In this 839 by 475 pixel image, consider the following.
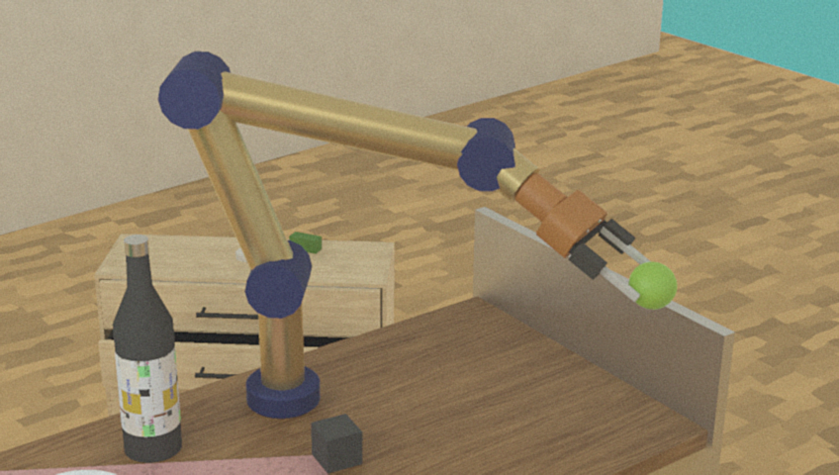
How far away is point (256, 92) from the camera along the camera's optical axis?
5.654 feet

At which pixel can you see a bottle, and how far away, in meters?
(145, 363), 1.699 meters

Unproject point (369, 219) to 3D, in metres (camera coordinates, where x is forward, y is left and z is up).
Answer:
(4.544, 0.168, 0.062)

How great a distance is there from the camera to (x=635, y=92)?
19.195 feet

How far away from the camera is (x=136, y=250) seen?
166.1cm

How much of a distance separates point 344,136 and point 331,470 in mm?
434

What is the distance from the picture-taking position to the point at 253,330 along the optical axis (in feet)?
9.131

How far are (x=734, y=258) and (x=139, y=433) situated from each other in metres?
2.883

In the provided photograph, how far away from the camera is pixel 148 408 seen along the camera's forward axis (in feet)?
5.659

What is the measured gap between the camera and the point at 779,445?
10.764 ft

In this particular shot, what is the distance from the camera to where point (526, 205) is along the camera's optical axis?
1829 mm

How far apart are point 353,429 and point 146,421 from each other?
265mm

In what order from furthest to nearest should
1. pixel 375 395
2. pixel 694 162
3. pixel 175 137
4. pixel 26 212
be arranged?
1. pixel 694 162
2. pixel 175 137
3. pixel 26 212
4. pixel 375 395

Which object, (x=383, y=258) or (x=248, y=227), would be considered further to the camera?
(x=383, y=258)

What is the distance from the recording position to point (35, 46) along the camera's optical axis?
4.273 m

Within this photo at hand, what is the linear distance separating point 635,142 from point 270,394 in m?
3.623

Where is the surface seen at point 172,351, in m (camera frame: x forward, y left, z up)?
(1.724, 0.315, -0.146)

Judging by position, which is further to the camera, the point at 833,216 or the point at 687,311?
the point at 833,216
